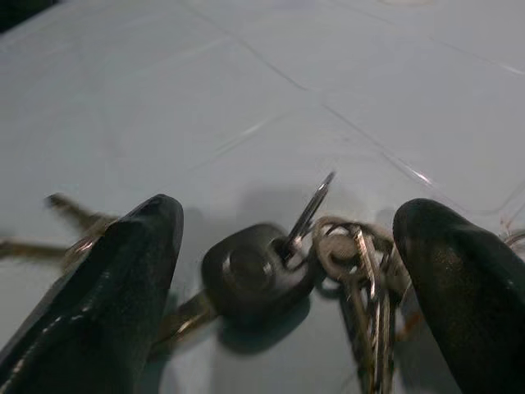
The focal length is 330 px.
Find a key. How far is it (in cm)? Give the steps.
Location: (257, 274)
Opposite edges: (227, 238), (275, 317)
Span in pixels = √((275 − 227)² + (317 − 238)²) = 92 px
True span ≈ 2.7 cm
Depth = focal length × true span ÷ span in pixels = 330 × 2.7 ÷ 92 = 9.7 cm
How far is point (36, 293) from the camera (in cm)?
10.9
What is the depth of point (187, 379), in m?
0.090
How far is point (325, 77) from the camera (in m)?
0.190
